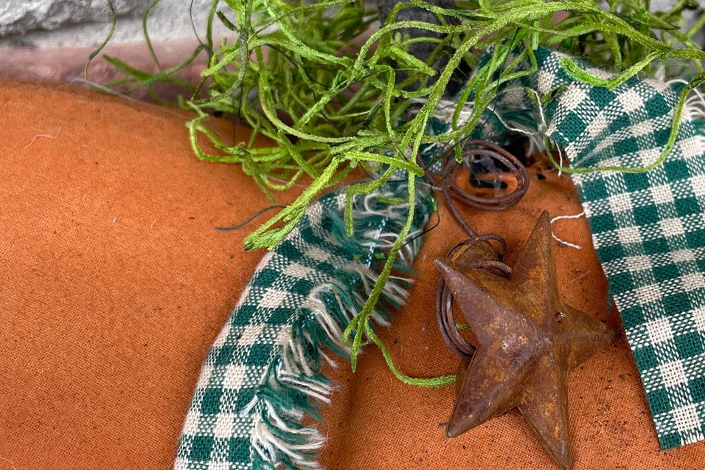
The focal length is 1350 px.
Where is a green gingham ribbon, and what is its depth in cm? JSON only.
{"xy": [669, 249], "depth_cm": 24.8}
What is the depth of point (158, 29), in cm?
29.2
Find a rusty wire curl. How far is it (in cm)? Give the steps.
Position in the image: (491, 202)
Edge pixels: (454, 350), (488, 139)
Size in the image = √((488 − 454)² + (350 − 139)²) = 214 px
Actual size ≈ 4.0 cm
Depth = focal length × actual size / size in the image = 1350 × 4.0 / 214 = 25.2 cm
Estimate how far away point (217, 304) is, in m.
0.251
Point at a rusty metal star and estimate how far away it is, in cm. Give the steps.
Position in the image: (522, 344)
Edge pixels: (539, 216), (559, 466)
Size in the image = √((559 − 539)² + (466 − 216)²) = 251 px
Actual size ≈ 4.3 cm
Depth = focal length × actual size / size in the image = 1350 × 4.3 / 251 = 23.1 cm
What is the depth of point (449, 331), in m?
0.243
